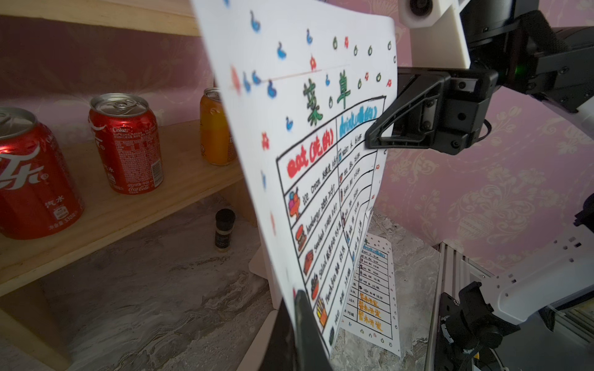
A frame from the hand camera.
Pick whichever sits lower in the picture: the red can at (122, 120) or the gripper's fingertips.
the gripper's fingertips

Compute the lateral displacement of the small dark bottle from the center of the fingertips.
left 5.8 inches

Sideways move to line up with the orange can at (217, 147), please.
left 5.2 inches

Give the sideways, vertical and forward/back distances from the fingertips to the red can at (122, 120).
left 7.5 inches, up 1.6 inches, forward 6.7 inches

